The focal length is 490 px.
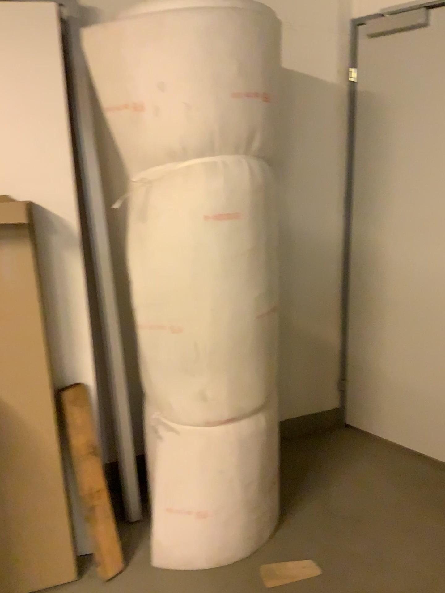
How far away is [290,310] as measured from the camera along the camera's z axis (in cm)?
261

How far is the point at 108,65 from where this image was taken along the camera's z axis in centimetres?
151

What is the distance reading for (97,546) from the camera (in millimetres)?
1843

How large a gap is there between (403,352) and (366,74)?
134 cm

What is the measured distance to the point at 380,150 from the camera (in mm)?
2338

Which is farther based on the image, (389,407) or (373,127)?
(389,407)

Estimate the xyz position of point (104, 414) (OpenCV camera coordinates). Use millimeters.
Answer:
(-506, 539, 2137)

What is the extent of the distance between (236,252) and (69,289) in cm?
65

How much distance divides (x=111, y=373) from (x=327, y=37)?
1.85 m

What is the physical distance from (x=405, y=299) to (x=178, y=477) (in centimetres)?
135

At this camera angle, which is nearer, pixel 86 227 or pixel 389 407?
pixel 86 227

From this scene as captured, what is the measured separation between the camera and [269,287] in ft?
5.91

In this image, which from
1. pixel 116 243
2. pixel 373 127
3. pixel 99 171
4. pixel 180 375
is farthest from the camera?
pixel 373 127

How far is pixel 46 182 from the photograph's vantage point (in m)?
1.77

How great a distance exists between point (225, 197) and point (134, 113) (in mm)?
378

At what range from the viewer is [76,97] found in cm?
186

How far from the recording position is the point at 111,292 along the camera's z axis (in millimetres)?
2230

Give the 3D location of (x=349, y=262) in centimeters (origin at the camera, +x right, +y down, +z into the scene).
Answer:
(67, -15, 258)

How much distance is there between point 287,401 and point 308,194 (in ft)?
3.72

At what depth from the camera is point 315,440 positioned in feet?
8.98

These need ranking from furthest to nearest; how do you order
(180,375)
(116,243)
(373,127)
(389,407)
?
(389,407), (373,127), (116,243), (180,375)

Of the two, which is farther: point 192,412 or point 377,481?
point 377,481

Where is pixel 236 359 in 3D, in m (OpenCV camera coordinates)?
(0.05, 0.25, 1.76)
